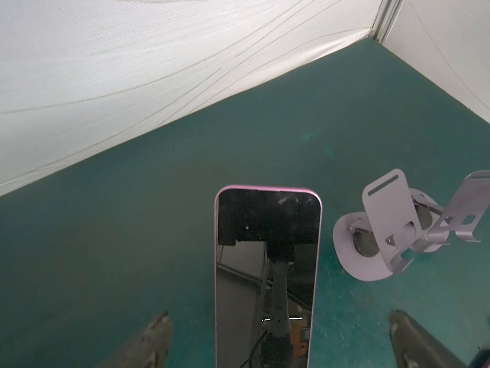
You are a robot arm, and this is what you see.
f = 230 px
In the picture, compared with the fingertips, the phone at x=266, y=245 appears higher.
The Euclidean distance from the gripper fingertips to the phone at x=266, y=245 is 6 cm.
